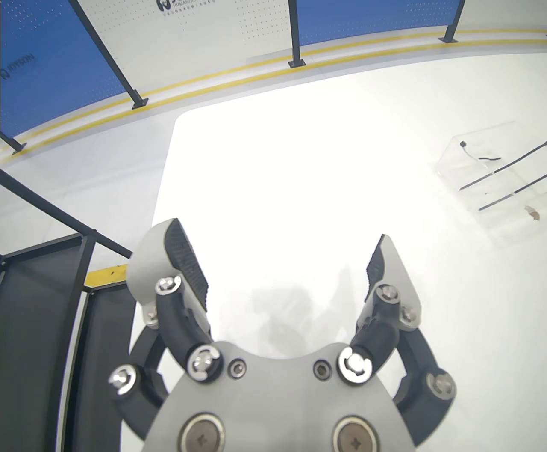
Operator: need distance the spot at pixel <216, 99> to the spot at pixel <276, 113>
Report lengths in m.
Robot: 1.71 m.
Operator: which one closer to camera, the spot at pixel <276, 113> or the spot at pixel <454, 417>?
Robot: The spot at pixel <454, 417>.
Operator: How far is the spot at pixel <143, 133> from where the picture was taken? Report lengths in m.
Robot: 1.63 m.
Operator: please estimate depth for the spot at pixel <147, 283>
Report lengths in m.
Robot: 0.08 m.
